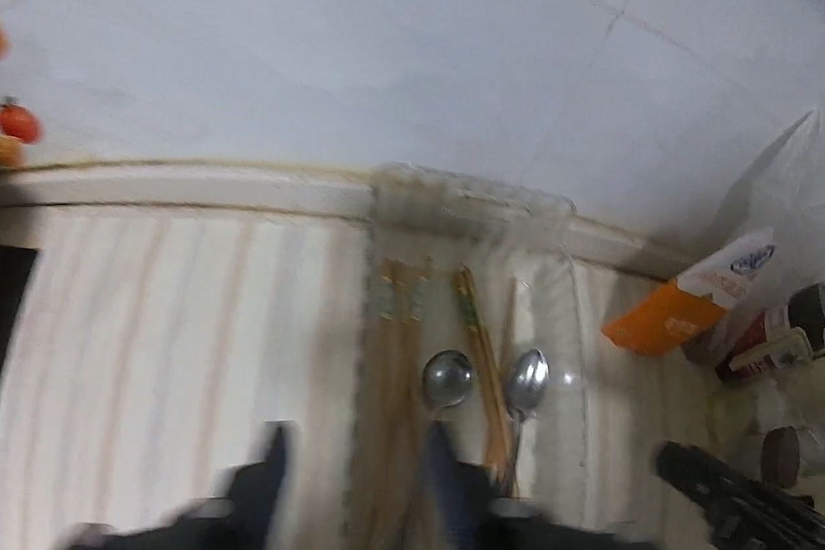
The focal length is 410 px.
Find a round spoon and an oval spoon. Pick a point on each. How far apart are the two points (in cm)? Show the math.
Round spoon: at (446, 378), depth ≈ 28.4 cm
Oval spoon: at (527, 384), depth ≈ 28.3 cm
Difference in the image plane ≈ 6.4 cm
Depth difference = 28.4 - 28.3 = 0.1 cm
Straight-line distance = √(difference in the image plane² + depth difference²) = √(6.4² + 0.1²) = 6.4 cm
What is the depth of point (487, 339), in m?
0.31
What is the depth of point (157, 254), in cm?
31.4
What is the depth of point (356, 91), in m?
0.23
